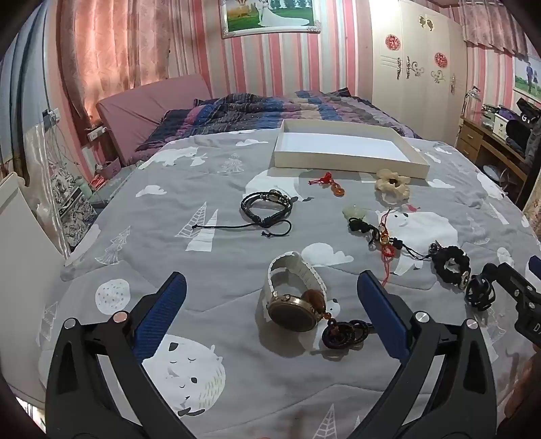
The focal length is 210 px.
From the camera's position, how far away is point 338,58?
7.113 feet

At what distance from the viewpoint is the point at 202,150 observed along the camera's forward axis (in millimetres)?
490

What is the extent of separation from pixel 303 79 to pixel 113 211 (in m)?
2.96

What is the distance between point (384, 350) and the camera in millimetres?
138

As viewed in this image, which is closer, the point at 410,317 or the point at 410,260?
the point at 410,317

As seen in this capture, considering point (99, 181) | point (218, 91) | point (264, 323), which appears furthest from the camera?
point (218, 91)

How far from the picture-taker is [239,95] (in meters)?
1.78

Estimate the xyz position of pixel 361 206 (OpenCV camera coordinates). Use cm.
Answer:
(13.7, -1.4, 29.3)

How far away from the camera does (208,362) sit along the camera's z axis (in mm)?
144

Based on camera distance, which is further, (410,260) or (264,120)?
(264,120)

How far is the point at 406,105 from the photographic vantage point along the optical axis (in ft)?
6.35

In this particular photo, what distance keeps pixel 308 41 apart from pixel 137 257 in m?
3.10

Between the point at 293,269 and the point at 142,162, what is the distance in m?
1.42

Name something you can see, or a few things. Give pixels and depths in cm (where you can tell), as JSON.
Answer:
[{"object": "cream tray", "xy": [348, 162], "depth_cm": 35.8}, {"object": "watch", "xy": [294, 297], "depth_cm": 15.4}, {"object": "bracelet", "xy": [267, 206]}, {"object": "quilt", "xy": [210, 189], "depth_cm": 34.9}]

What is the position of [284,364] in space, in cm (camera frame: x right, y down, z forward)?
(1.2, 12.5, 14.3)

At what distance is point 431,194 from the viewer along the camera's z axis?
31.0cm

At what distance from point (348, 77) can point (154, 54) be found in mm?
2490

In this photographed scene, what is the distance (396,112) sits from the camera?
6.671 ft
